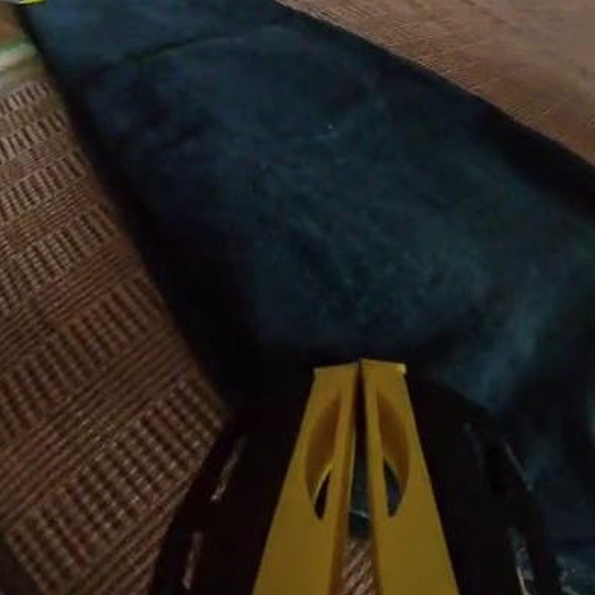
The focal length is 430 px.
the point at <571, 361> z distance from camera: 23.0 cm
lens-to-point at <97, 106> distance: 34.6 cm
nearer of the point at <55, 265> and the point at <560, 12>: The point at <55, 265>
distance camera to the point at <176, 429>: 21.2 cm
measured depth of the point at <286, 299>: 24.0 cm
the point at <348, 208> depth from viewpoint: 28.4 cm
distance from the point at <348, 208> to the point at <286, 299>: 8.4 cm
